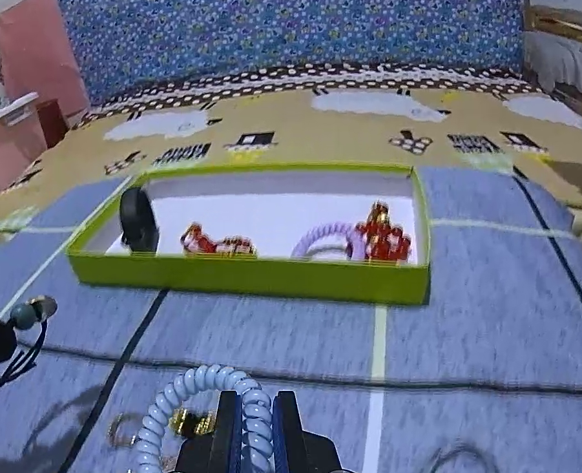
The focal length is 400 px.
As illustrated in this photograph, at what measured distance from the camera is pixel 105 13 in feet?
4.03

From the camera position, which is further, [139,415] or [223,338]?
[223,338]

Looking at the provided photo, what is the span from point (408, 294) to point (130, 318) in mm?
191

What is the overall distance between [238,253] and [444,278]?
0.15 metres

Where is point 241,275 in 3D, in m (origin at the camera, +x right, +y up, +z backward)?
(-0.033, -0.026, -0.262)

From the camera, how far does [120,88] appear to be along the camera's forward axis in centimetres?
139.6

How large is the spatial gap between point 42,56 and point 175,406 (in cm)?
171.9

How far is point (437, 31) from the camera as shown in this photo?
121.7 centimetres

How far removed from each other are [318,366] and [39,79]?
1.71 meters

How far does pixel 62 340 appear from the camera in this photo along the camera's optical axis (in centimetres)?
24.8

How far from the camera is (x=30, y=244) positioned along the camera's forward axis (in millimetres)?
383

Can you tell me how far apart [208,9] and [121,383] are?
1.38 metres

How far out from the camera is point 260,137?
0.79 metres

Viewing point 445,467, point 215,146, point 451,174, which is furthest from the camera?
point 215,146

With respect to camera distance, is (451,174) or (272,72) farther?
(272,72)

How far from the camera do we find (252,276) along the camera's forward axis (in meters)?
0.26

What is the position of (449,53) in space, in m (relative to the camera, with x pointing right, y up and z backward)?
(0.575, 0.679, -1.255)

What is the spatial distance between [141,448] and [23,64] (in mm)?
1787

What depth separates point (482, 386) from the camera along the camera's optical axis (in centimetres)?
18.9

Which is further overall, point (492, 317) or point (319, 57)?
point (319, 57)

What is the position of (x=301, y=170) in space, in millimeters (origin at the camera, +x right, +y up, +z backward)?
(10, 63, -380)

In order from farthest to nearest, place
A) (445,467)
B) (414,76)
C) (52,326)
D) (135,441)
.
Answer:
(414,76) → (52,326) → (135,441) → (445,467)

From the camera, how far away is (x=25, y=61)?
1.29 m
